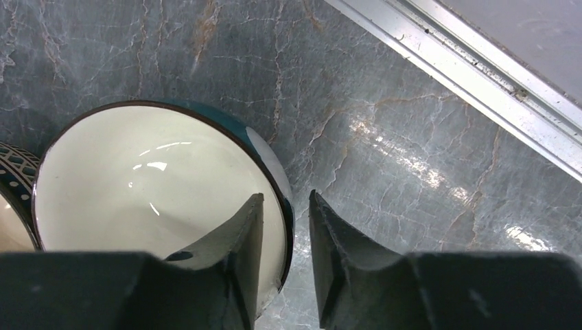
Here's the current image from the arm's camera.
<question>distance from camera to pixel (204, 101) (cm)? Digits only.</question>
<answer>17.4</answer>
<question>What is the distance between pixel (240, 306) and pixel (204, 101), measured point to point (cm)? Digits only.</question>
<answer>12.2</answer>
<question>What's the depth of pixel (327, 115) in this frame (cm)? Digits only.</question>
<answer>17.0</answer>
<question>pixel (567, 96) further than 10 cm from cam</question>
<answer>Yes</answer>
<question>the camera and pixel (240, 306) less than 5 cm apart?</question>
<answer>No</answer>
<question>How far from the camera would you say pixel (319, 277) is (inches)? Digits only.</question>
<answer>4.7</answer>
